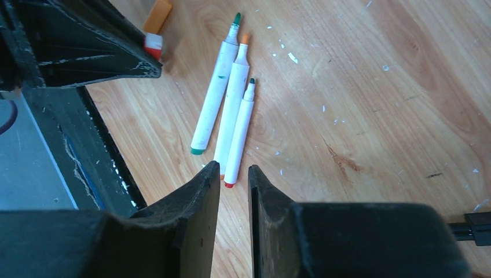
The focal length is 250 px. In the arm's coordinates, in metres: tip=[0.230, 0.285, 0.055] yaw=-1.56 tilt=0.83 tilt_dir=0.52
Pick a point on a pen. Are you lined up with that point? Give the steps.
Pen: at (237, 144)
Going straight down, the gripper lands at: (261, 152)
Gap right in the image ≈ -0.017 m
Gap up in the image ≈ 0.006 m
Image right, in the arm's axes = (cos(yaw), sin(yaw)) = (cos(-1.56), sin(-1.56)) = (0.011, -1.000)
Image up, in the arm's axes = (-sin(yaw), cos(yaw)) = (1.000, 0.011)
Move = gap right × image right + gap up × image up = -0.017 × (0.011, -1.000) + 0.006 × (1.000, 0.011) = (0.006, 0.017) m
Goal = tip + move = (0.230, 0.285) + (0.006, 0.017) = (0.236, 0.302) m
Length of the move = √(0.006² + 0.017²) = 0.018 m
Lined up (within 0.02 m)? 0.018 < 0.02, so yes
